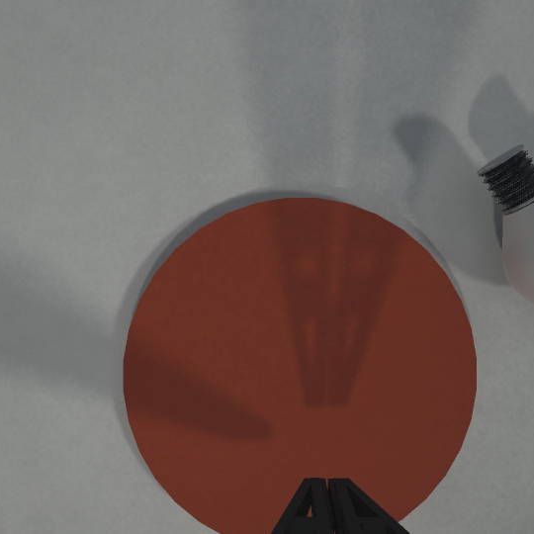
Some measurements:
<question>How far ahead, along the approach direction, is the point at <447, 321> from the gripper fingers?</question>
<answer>roughly 20 millimeters</answer>
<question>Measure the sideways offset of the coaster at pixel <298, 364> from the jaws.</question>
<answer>7 millimeters to the left</answer>
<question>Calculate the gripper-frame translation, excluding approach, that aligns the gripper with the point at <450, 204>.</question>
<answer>39 millimeters to the right / 74 millimeters up</answer>
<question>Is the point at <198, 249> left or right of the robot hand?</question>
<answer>left</answer>
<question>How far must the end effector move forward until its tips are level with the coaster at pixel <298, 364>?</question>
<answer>roughly 17 millimeters</answer>
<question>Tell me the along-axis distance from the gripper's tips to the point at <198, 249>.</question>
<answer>roughly 17 millimeters</answer>
